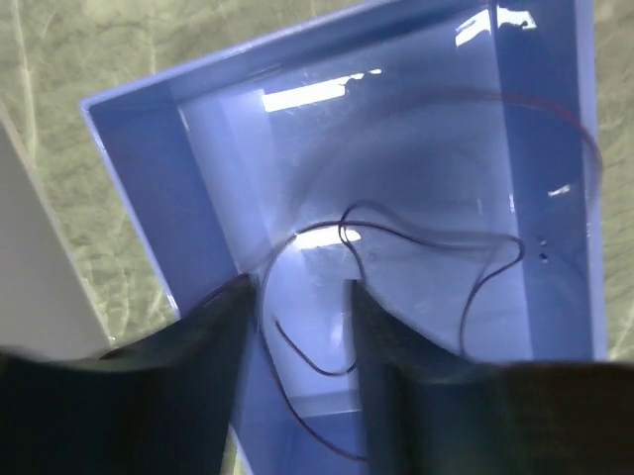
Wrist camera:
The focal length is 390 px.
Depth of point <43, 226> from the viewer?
approximately 267 mm
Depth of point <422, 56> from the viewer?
approximately 180 mm
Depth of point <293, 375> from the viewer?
approximately 258 mm
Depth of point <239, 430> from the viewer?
approximately 198 mm
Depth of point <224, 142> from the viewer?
approximately 207 mm
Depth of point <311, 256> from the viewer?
approximately 225 mm
